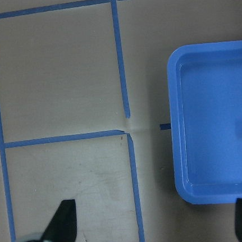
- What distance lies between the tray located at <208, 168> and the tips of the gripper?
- Roughly 327 mm.
